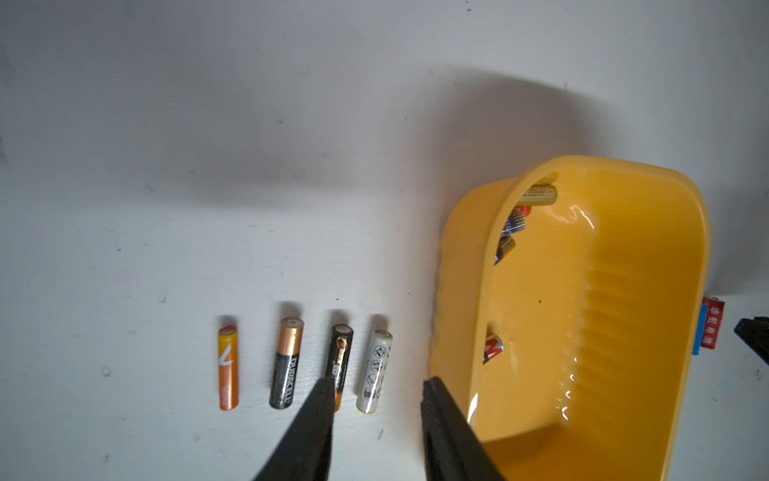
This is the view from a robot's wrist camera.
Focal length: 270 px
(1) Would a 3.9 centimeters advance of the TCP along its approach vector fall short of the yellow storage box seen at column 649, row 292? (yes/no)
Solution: Yes
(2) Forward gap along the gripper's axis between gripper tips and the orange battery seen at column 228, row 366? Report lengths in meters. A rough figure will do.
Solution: Approximately 0.04 meters
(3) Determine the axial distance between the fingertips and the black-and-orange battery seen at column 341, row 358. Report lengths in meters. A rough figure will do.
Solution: Approximately 0.05 meters
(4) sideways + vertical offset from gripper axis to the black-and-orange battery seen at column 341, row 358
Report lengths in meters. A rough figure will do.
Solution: Left: 0.02 meters, down: 0.05 meters
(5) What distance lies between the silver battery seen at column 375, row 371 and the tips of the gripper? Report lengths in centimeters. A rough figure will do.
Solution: Approximately 8 centimeters
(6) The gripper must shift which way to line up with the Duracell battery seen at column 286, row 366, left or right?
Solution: Left
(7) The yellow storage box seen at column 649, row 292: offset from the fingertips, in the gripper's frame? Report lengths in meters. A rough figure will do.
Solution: Right: 0.19 meters, down: 0.03 meters, forward: 0.09 meters
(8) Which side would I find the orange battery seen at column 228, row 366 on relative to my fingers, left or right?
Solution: Left
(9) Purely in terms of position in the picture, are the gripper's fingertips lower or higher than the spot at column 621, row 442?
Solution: Higher
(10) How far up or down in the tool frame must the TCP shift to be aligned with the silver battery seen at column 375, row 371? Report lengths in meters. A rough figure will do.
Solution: Down: 0.06 meters
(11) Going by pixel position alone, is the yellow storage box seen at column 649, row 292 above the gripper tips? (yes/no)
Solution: Yes
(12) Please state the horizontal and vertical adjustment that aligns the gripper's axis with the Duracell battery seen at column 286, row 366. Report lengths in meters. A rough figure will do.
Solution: Left: 0.05 meters, down: 0.05 meters
